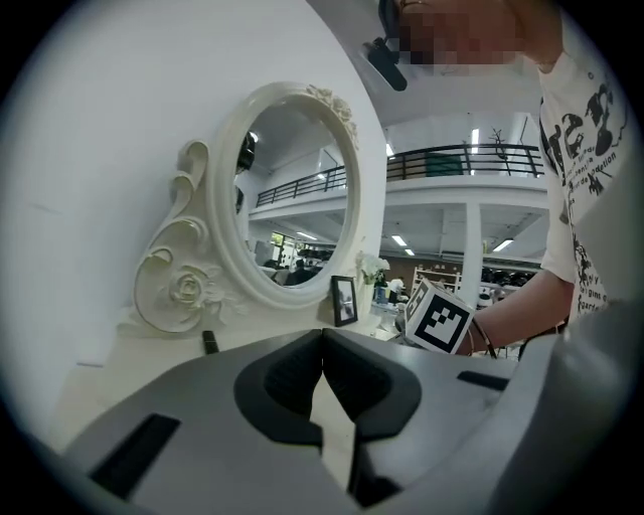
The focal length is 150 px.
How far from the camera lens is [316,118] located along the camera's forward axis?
0.42 m

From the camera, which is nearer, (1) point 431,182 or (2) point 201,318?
(2) point 201,318

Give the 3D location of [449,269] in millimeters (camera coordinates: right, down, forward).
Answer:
(4867, 493, 4798)

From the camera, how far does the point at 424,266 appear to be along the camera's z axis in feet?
17.20

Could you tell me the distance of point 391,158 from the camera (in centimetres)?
306.9

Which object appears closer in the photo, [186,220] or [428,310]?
[428,310]

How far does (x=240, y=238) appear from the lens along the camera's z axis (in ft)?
0.83

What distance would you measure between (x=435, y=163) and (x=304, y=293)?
3.77m

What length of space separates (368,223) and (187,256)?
701 millimetres

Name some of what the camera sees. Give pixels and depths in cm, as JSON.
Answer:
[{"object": "lipstick", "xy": [210, 342], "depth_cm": 18.8}]

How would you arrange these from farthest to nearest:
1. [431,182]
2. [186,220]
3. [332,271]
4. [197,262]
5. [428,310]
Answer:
[431,182]
[332,271]
[197,262]
[186,220]
[428,310]

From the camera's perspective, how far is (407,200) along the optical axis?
2678 millimetres

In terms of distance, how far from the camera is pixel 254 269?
0.28 metres

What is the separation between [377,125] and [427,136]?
3.64 m

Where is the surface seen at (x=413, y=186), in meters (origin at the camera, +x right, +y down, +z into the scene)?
(1.764, -1.349, 2.530)

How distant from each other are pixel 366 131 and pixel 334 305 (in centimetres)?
86.4

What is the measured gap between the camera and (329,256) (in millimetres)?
561

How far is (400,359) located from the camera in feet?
0.20
